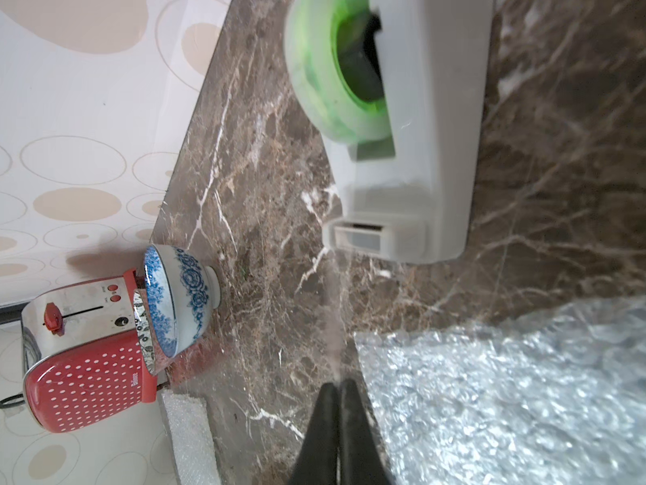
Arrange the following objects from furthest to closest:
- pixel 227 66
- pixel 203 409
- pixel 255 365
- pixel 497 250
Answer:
pixel 203 409 → pixel 255 365 → pixel 227 66 → pixel 497 250

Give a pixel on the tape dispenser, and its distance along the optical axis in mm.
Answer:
(421, 168), 92 mm

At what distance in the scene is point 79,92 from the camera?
0.306 m

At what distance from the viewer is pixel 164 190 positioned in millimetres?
500

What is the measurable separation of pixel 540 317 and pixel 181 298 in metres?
0.277

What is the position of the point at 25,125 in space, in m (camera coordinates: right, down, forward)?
(-0.330, -0.122, 0.321)

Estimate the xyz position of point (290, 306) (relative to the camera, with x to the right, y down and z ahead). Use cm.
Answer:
(-2.6, 4.8, 22.1)

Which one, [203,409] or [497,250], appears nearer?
[497,250]

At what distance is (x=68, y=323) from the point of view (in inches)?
19.75

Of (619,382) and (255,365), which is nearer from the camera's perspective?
(619,382)

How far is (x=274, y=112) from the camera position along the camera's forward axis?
0.668 feet

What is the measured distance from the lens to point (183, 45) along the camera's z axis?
0.957 ft

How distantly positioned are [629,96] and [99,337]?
67.4 cm

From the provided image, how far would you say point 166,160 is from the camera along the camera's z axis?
0.437m

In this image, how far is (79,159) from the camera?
1.263 feet

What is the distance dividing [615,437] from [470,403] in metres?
0.046

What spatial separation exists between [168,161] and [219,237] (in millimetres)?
215

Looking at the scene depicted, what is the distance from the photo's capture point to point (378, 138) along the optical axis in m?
0.097

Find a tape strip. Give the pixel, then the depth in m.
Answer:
[334, 320], 0.183 m
